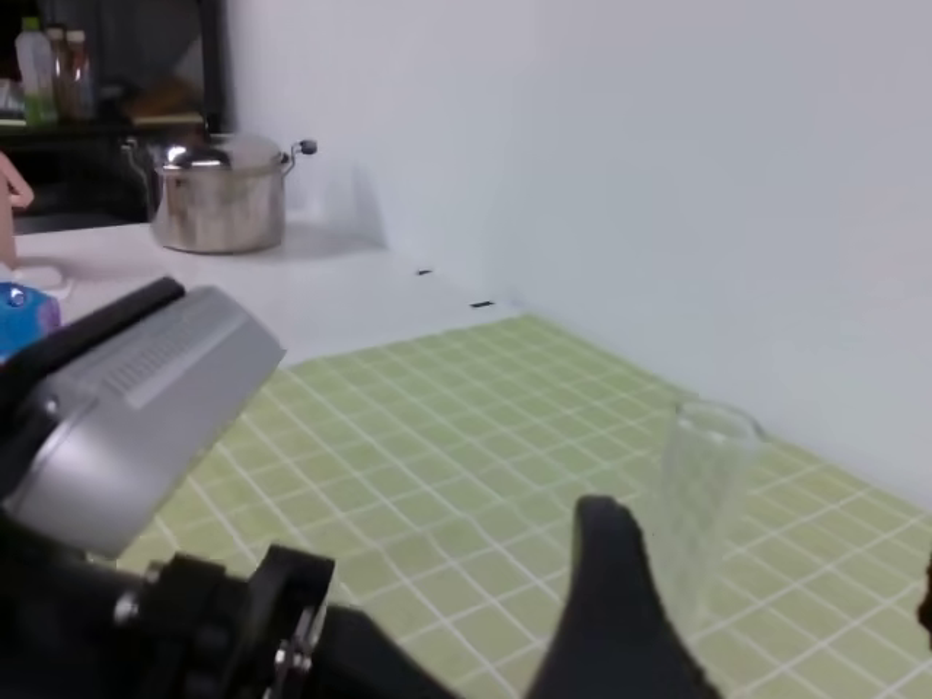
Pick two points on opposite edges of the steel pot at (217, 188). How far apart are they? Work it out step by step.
Real size ≈ 18.4 cm
Opposite edges: (234, 133), (234, 252)
Size in the image = 252 - 133 = 119 px
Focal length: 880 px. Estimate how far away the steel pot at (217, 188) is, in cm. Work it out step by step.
Distance from the camera = focal length * real size / size in the image = 880 * 18.4 / 119 = 136.1 cm
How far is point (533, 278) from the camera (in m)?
1.102
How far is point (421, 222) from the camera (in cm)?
128.8
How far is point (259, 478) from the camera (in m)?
0.709
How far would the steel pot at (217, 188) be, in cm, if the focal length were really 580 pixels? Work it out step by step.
Distance from the camera = focal length * real size / size in the image = 580 * 18.4 / 119 = 89.7 cm
